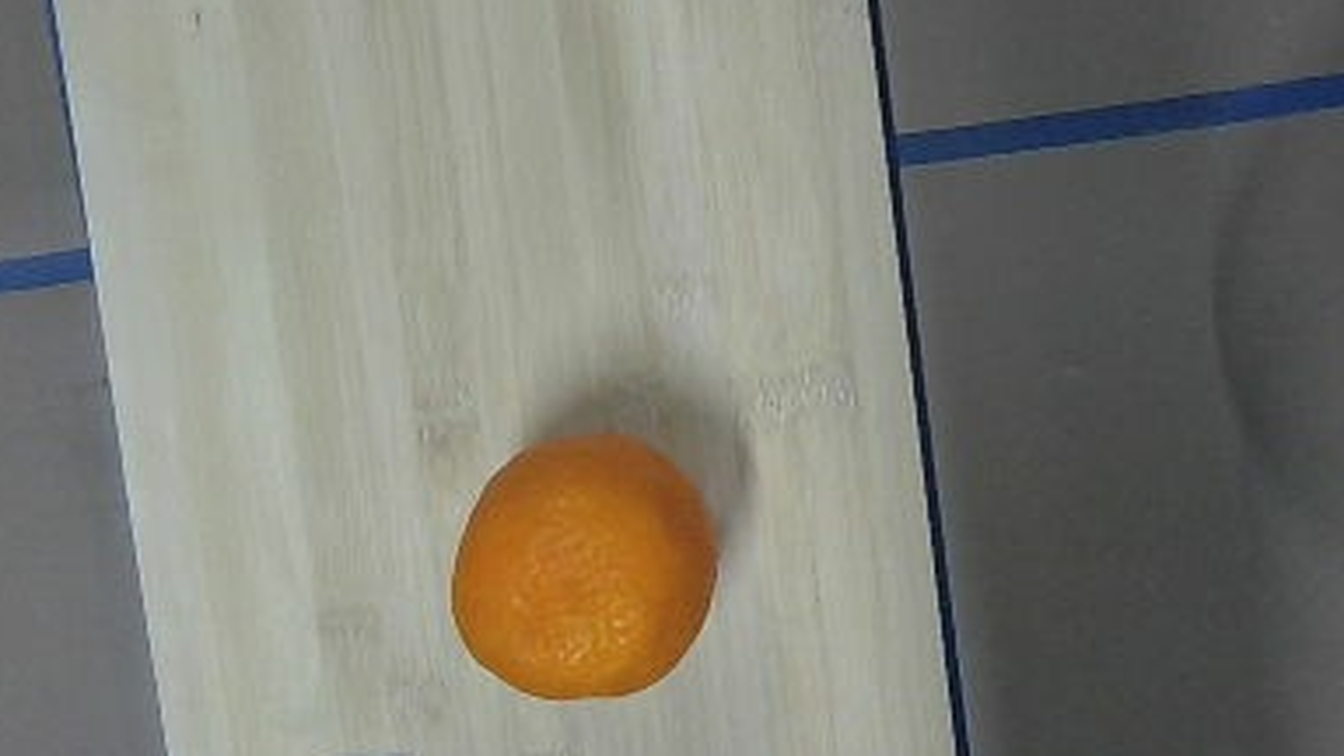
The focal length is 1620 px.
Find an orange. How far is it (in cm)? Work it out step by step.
Location: (589, 572)
Edges: (586, 432), (586, 698)
Size in the image = 698 - 432 = 266 px
Real size ~ 7.1 cm
Depth = focal length * real size / size in the image = 1620 * 7.1 / 266 = 43.2 cm
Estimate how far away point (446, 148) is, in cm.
48.2
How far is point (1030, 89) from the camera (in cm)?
48.8
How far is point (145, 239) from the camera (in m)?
0.487
